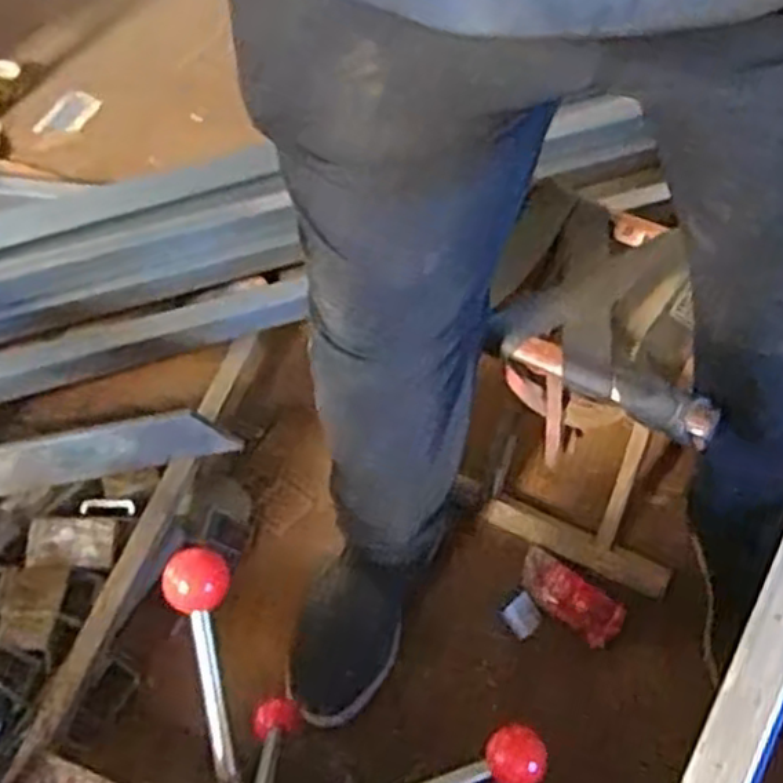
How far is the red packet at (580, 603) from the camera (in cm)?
103.7
